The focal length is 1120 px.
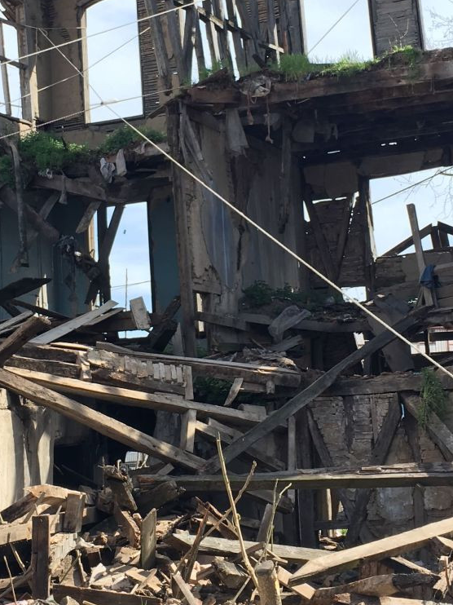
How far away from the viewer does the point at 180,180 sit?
1569 cm

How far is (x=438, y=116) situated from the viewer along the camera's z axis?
56.2 feet

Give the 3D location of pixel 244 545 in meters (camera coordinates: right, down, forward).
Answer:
(0.13, 1.86, 8.83)

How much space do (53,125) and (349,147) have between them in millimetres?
5273

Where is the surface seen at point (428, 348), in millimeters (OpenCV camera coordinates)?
(2804, 627, 15759)

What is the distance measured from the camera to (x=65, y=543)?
9899 mm

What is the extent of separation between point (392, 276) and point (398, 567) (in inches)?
343

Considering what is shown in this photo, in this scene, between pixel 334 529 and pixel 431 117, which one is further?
pixel 431 117

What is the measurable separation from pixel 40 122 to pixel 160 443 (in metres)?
9.28

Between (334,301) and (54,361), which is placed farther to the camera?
(334,301)

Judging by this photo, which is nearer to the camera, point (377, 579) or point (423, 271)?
point (377, 579)

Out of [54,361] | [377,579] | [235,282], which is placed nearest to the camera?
[377,579]

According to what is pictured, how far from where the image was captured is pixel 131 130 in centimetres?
1660

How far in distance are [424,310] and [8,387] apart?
20.8ft

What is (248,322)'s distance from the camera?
51.9 ft

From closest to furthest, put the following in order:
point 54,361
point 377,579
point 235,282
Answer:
1. point 377,579
2. point 54,361
3. point 235,282

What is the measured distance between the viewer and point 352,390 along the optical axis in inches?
546

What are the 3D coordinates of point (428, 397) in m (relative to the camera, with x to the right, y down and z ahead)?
(2.39, 1.11, 13.46)

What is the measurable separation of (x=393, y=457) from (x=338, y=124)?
607 cm

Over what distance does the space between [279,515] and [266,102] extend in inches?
233

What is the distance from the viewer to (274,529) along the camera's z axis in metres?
13.0

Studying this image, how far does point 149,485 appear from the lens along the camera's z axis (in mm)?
11473

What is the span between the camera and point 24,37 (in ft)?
66.1
